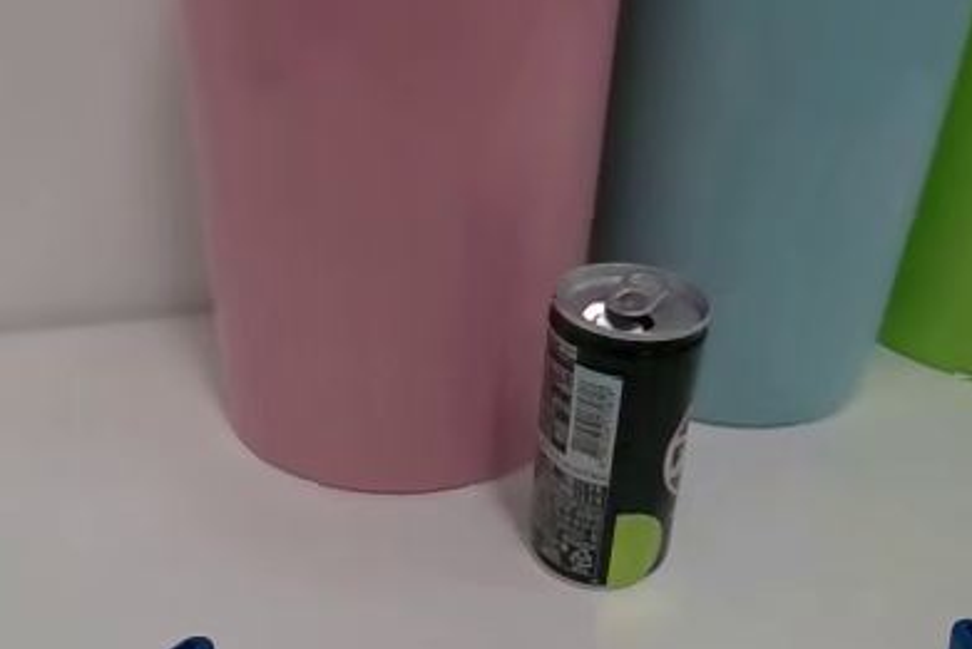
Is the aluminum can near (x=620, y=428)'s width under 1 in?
no
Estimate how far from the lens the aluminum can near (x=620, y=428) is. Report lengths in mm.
About 312 mm from the camera.
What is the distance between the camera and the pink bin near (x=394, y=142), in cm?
31.1 cm, roughly.
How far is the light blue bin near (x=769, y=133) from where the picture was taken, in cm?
37.9 cm.
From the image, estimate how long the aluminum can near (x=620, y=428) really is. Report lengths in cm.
Estimated 11.3 cm.
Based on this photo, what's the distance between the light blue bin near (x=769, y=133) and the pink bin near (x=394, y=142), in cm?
Approximately 15.0 cm.
